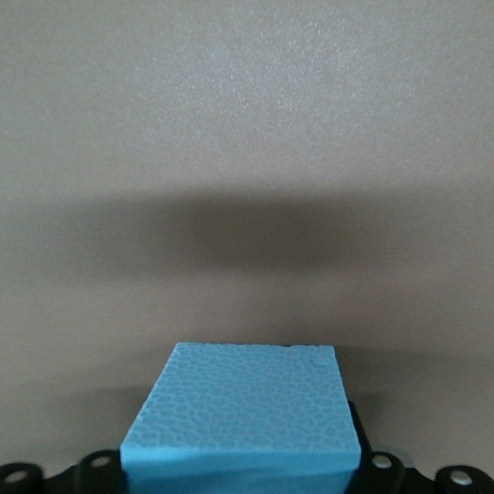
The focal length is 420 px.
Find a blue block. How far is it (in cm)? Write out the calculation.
Pixel: (244, 430)
Endpoints: (130, 429), (353, 429)
Size in pixels = 353 - 130 = 223 px
True size: about 6.0 cm
Distance from the camera = focal length * true size / size in pixels = 420 * 6.0 / 223 = 11.3 cm
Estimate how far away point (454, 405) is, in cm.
16.2
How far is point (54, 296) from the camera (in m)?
0.147
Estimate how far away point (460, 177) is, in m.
0.137
